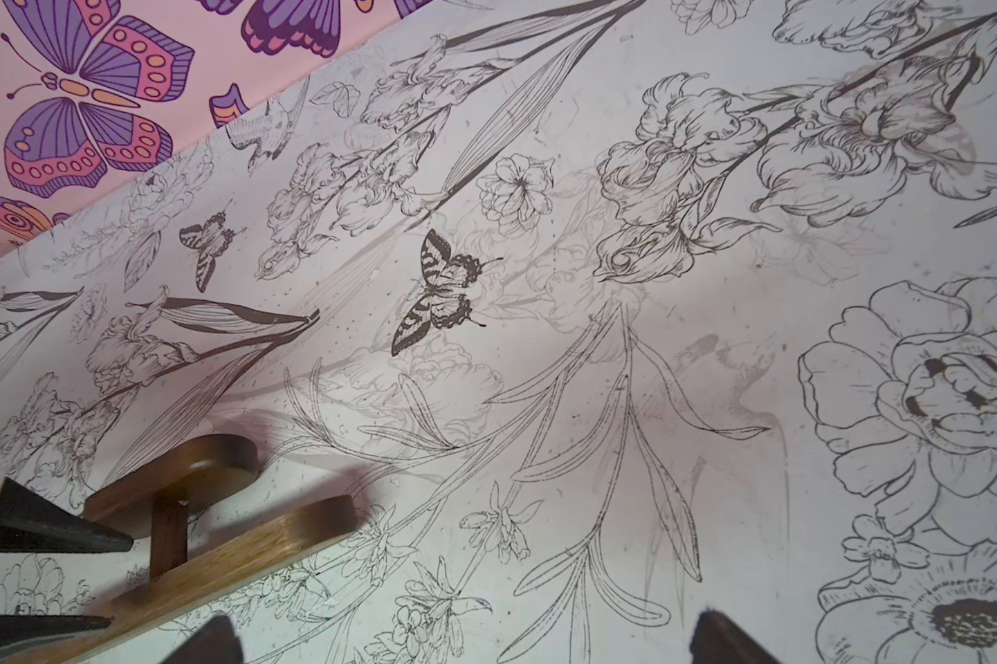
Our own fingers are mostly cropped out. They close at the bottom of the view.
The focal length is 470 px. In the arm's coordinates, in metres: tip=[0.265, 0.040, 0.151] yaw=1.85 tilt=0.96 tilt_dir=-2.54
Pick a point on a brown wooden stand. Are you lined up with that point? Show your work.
Brown wooden stand: at (205, 469)
Going straight down, the gripper lands at: (592, 623)
Error right in the image ~ -0.214 m
Error up in the image ~ 0.075 m
Image right, in the arm's axes = (cos(yaw), sin(yaw)) = (cos(1.85), sin(1.85)) = (-0.276, 0.961)
Image up, in the arm's axes = (-sin(yaw), cos(yaw)) = (-0.961, -0.276)
Move = error right * image right + error up * image up = -0.214 * (-0.276, 0.961) + 0.075 * (-0.961, -0.276) = (-0.013, -0.226) m
Target = tip + move = (0.265, 0.040) + (-0.013, -0.226) = (0.252, -0.186) m
Length of the move = sqrt((-0.013)**2 + (-0.226)**2) = 0.226 m
Lined up (within 0.02 m)? 0.226 >= 0.02, so no
